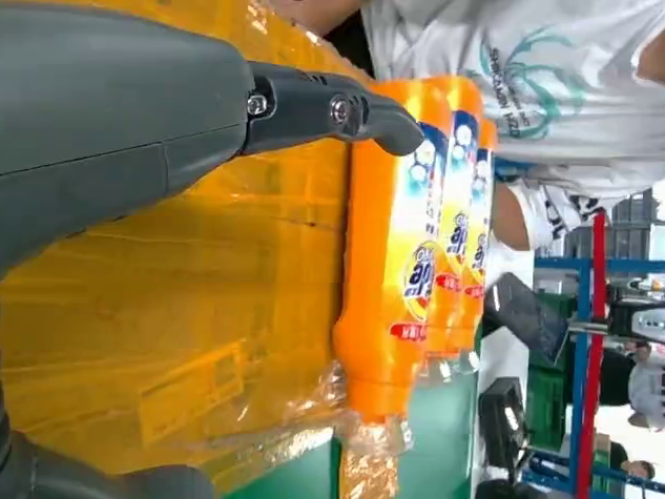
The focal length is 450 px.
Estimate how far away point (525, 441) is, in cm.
90.8
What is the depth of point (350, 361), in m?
0.365
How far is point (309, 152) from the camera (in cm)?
34.9
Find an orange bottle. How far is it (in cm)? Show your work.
Pixel: (395, 183)
Edges: (346, 246), (434, 256)
Apparent size = √((434 - 346)² + (256 - 246)²) = 89 px
True size ≈ 7.5 cm
Distance = focal length · true size / apparent size = 450 · 7.5 / 89 = 37.9 cm
